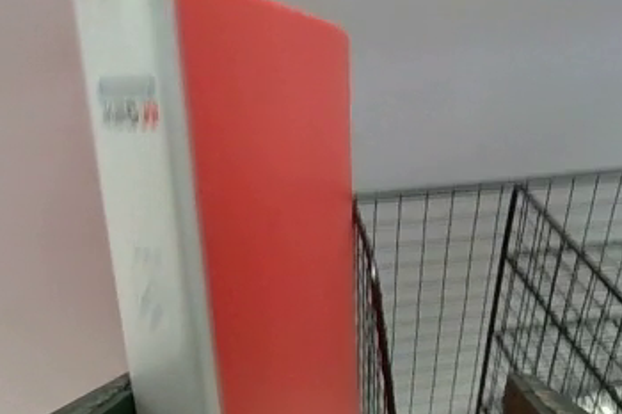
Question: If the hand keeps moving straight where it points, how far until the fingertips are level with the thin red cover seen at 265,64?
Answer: Roughly 4.7 centimetres ahead of the tips.

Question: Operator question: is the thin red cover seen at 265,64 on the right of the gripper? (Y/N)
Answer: N.

